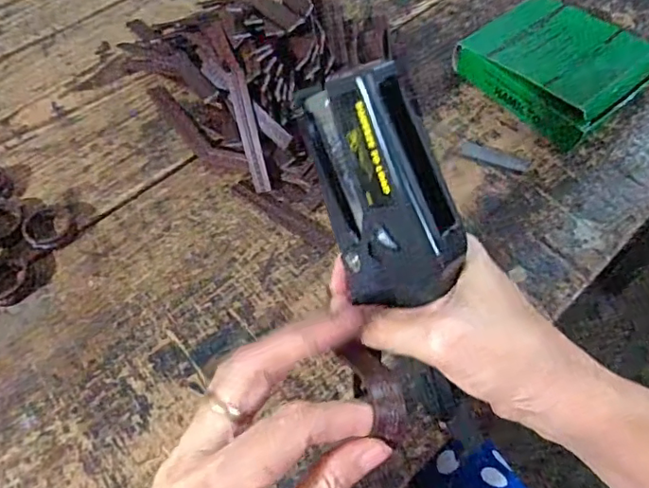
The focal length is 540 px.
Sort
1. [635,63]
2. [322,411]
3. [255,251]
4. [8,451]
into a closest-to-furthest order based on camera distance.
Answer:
[322,411] → [8,451] → [255,251] → [635,63]

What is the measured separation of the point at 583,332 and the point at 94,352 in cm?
118.9

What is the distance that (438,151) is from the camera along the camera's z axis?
44.3 cm

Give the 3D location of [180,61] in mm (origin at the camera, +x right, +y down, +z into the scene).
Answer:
(-125, -158, 467)

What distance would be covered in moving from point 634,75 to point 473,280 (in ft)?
1.005

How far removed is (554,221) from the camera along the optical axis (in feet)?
1.350

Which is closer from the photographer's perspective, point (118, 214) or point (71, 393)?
point (71, 393)

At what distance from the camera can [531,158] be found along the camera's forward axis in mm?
435

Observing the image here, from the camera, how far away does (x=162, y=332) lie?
363mm

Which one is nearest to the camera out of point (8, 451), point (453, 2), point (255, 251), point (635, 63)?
point (8, 451)

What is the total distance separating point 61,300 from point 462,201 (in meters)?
0.298

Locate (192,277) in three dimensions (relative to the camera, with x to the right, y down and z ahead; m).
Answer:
(-0.093, 0.023, 0.384)

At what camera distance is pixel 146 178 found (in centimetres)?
42.7

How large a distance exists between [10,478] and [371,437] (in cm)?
22.9

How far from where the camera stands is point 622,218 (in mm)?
413

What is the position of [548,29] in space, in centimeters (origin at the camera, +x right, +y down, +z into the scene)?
(19.7, -18.8, 47.1)

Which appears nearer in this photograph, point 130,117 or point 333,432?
point 333,432

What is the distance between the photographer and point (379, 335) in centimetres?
24.5

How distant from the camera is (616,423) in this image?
0.763 ft

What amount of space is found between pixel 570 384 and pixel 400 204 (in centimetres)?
10.4

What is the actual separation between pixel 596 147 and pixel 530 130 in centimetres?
5.6

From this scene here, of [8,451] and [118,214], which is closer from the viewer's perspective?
[8,451]

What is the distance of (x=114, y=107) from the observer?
0.463 meters
